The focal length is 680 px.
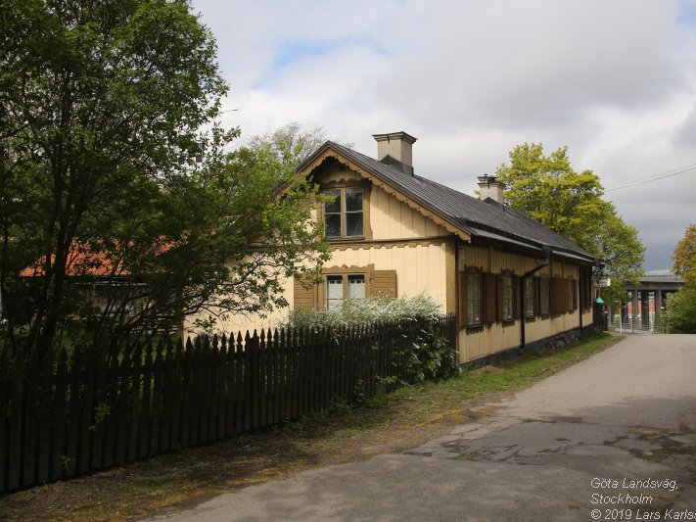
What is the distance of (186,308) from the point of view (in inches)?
303

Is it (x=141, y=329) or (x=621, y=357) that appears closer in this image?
(x=141, y=329)

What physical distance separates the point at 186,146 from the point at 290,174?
142cm

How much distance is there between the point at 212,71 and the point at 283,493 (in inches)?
175

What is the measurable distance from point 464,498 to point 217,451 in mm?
3308

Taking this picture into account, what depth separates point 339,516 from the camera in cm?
544

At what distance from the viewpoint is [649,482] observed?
21.3 feet

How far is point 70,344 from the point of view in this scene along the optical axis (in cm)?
729

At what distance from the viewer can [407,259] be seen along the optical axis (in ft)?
53.3

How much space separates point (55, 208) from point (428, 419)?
6.24 m

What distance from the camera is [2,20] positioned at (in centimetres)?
582

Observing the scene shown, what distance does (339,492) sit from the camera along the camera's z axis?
6160 mm

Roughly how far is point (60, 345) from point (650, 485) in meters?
5.85

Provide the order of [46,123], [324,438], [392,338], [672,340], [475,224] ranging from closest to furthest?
[46,123], [324,438], [392,338], [475,224], [672,340]

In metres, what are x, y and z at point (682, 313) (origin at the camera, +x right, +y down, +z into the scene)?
(30.27, 4.78, 61.80)

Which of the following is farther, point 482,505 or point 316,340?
point 316,340

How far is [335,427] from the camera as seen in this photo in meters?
9.69

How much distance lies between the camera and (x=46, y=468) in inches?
250

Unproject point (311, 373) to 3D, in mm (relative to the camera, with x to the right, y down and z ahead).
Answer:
(-536, 1665, 10092)

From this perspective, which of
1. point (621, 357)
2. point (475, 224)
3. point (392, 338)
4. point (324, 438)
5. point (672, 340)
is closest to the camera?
point (324, 438)

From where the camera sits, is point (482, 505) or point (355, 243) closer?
point (482, 505)

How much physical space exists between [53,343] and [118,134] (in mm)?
2198

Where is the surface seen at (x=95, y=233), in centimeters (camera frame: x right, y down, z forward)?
(-260, -28, 701)
